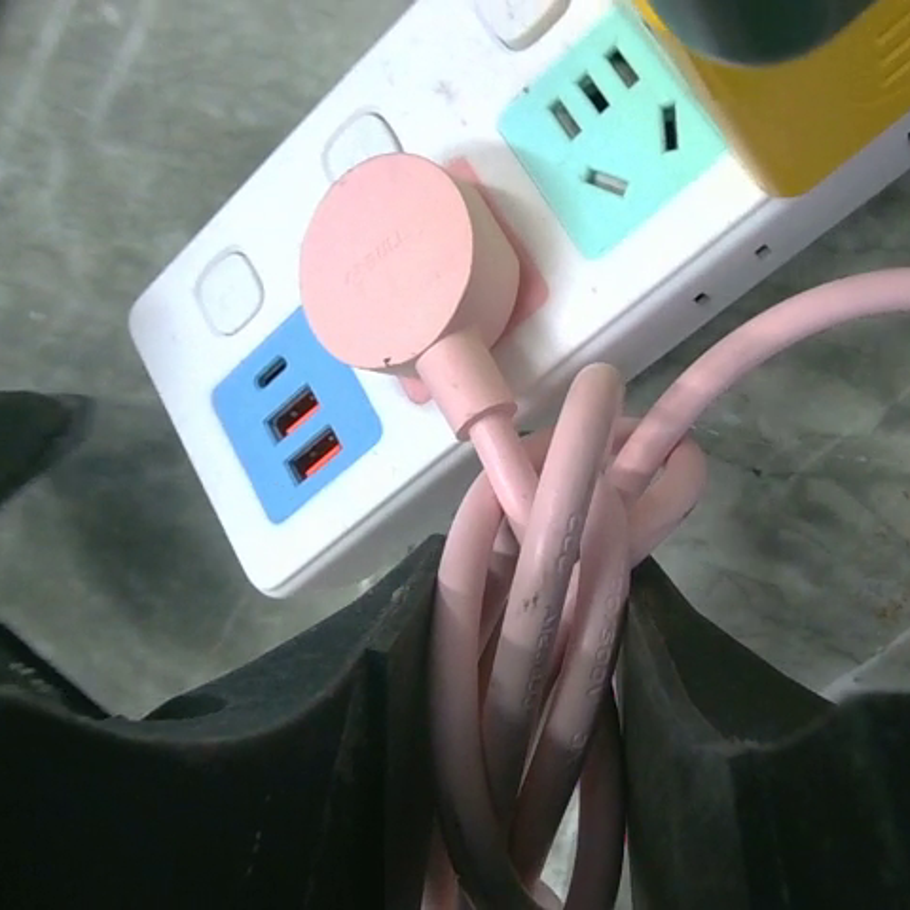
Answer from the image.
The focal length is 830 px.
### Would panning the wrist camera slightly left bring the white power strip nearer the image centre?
Yes.

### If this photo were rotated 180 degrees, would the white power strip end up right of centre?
Yes.

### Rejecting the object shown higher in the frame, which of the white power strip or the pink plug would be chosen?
The white power strip.

